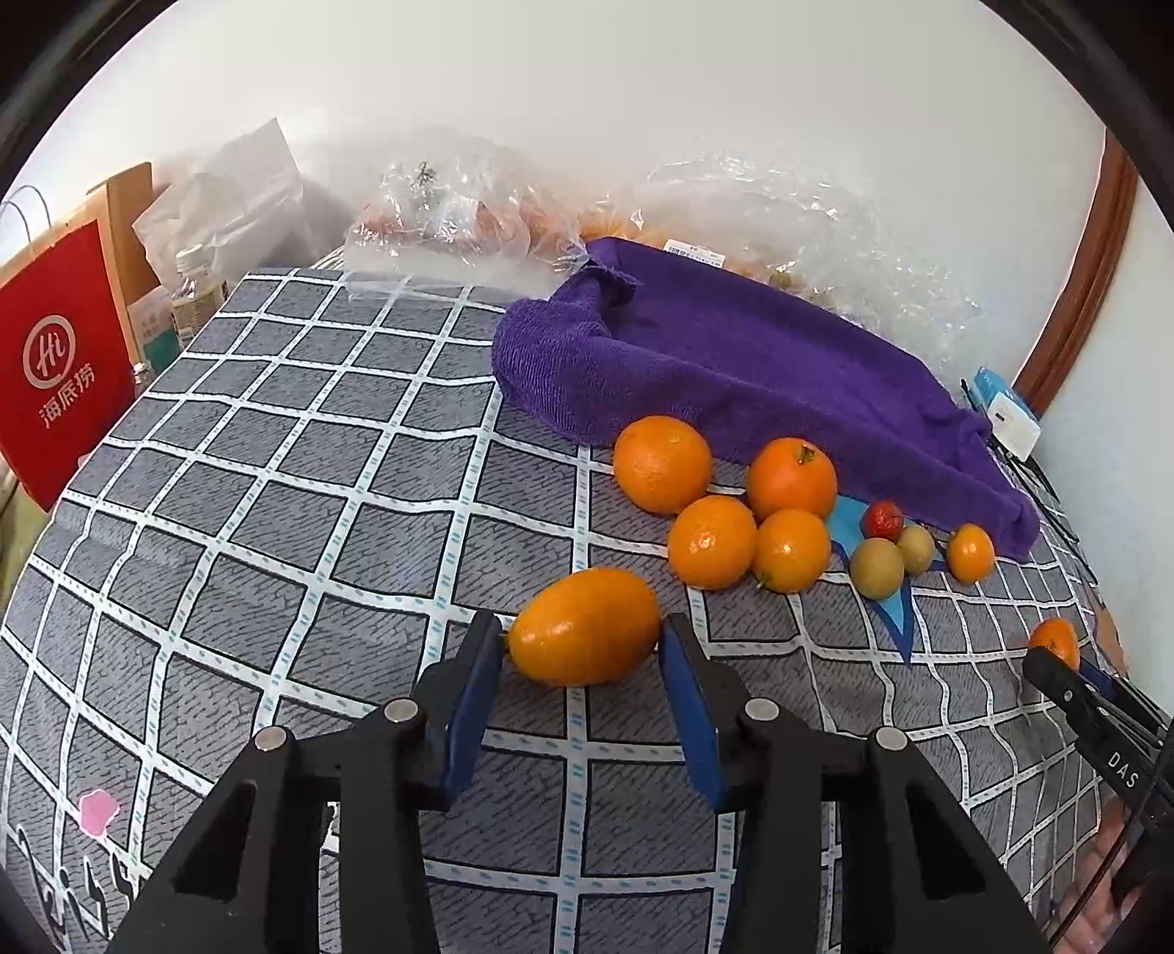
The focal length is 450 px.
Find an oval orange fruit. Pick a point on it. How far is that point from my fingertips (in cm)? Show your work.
Where the fingertips would meet: at (578, 627), depth ≈ 13.1 cm
Oval orange fruit: at (715, 531), depth ≈ 14.4 cm
Ahead = object depth - fingertip depth = 14.4 - 13.1 = 1.3 cm
Right of the fingertips ≈ 4.5 cm
Down from the fingertips ≈ -2.8 cm
Straight-line distance = sqrt(ahead^2 + right^2 + down^2) = sqrt(1.3^2 + 4.5^2 + (-2.8)^2) = 5.5 cm
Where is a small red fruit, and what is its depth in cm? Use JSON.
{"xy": [882, 518], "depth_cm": 18.7}
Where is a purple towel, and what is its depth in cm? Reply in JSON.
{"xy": [646, 332], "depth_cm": 27.0}
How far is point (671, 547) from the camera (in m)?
0.15
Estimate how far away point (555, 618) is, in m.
0.11
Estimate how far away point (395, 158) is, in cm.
37.8
